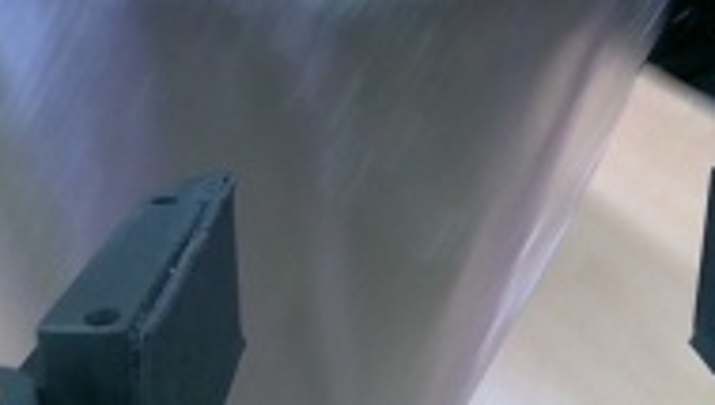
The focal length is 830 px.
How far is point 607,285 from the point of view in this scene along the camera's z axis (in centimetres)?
36.3

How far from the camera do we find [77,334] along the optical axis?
69 millimetres

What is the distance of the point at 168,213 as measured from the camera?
0.091 metres

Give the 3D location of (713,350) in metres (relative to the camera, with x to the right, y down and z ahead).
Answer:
(0.044, 0.018, 0.100)

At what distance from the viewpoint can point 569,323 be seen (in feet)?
1.128

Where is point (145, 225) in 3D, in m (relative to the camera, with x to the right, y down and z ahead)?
(-0.022, 0.002, 0.088)

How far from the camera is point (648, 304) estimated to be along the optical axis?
0.355m

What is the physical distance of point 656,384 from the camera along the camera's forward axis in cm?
32.0

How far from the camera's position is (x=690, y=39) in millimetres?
1712

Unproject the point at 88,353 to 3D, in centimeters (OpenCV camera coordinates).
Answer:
(-2.2, 1.2, 6.9)

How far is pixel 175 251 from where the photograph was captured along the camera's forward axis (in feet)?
0.272

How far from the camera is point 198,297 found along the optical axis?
0.085m
